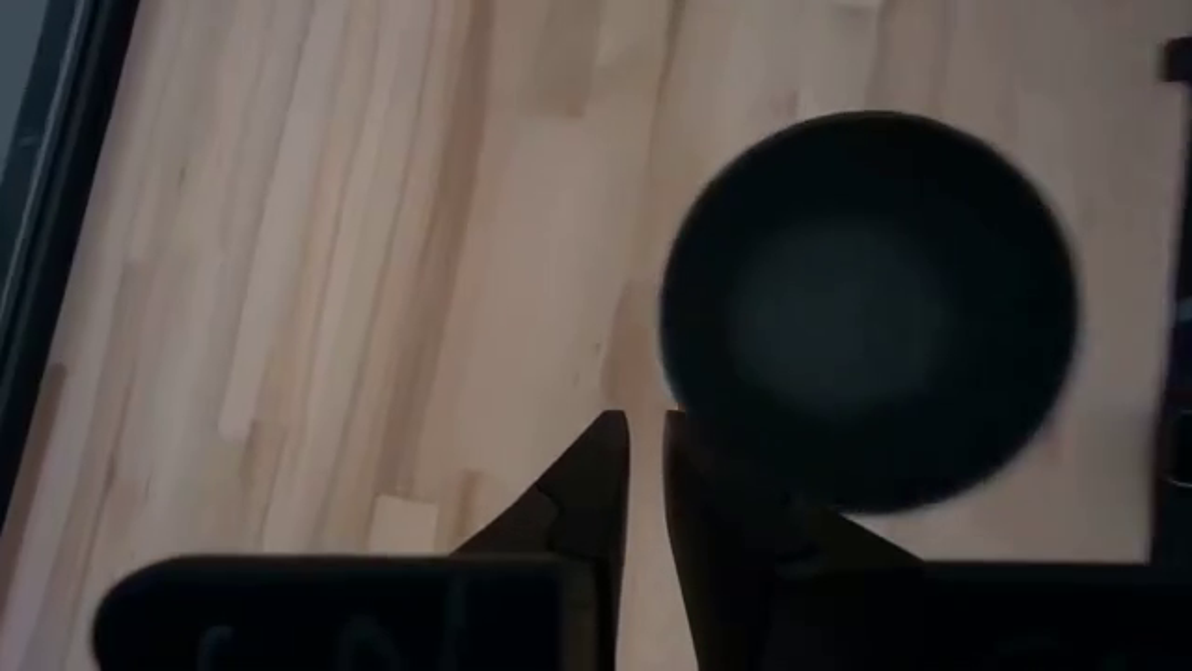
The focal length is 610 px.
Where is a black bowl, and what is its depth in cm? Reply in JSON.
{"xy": [866, 328], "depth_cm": 25.1}
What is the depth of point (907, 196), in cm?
24.1
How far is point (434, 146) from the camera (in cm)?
41.2
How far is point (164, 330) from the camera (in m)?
0.409
